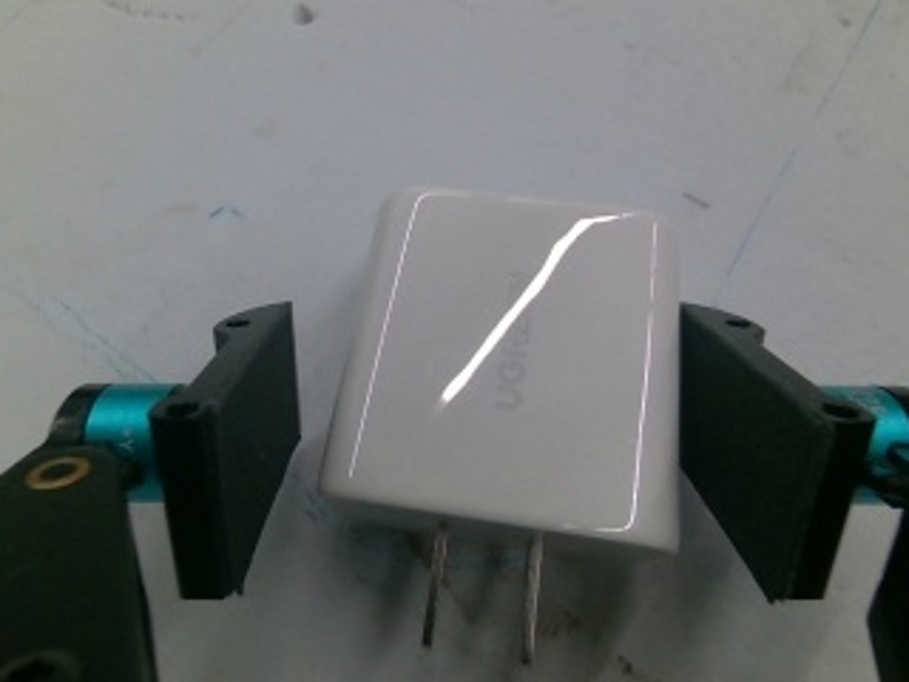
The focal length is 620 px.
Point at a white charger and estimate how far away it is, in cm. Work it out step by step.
Location: (504, 433)
Edge pixels: (337, 408), (673, 443)
Span in pixels = sqrt((673 - 337)^2 + (443 - 408)^2) = 338 px
Real span: about 4.1 cm
Distance from the camera = focal length * real span / span in pixels = 620 * 4.1 / 338 = 7.5 cm
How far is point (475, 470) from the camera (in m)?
0.079
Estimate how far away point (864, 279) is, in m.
0.114
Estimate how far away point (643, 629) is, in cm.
9.3
